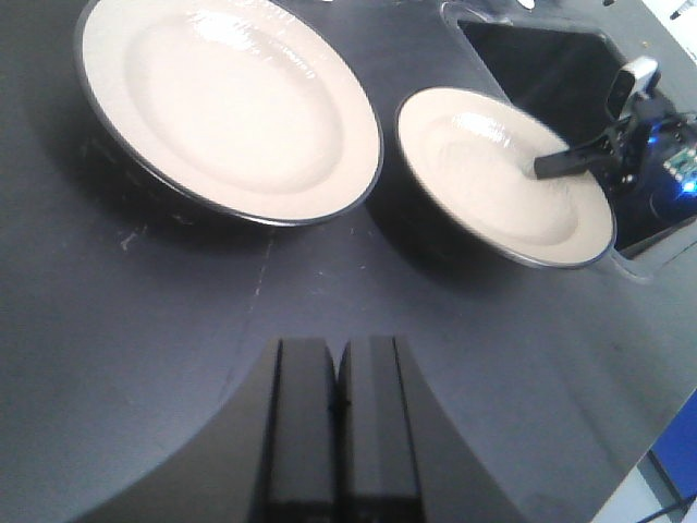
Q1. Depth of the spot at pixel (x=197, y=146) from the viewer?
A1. ~348 mm.

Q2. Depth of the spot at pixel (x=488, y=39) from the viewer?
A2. ~803 mm.

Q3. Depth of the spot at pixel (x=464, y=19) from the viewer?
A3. ~729 mm.

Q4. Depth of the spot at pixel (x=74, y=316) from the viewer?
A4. ~298 mm.

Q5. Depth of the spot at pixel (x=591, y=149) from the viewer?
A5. ~523 mm.

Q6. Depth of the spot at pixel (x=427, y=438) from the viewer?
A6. ~83 mm.

